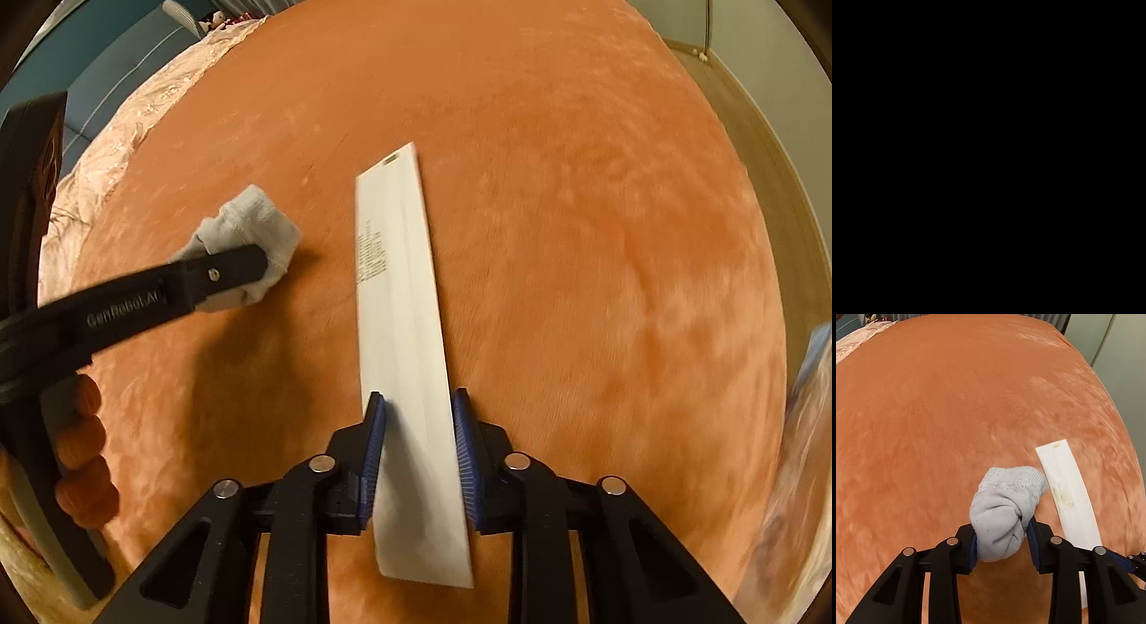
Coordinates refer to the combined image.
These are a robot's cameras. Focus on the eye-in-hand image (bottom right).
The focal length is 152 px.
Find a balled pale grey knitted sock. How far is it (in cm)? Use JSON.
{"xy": [1005, 510], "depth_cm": 9.3}
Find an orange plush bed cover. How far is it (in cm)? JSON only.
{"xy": [929, 424], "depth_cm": 17.6}
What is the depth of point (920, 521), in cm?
13.1
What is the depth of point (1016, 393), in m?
0.222
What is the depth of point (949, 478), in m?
0.154
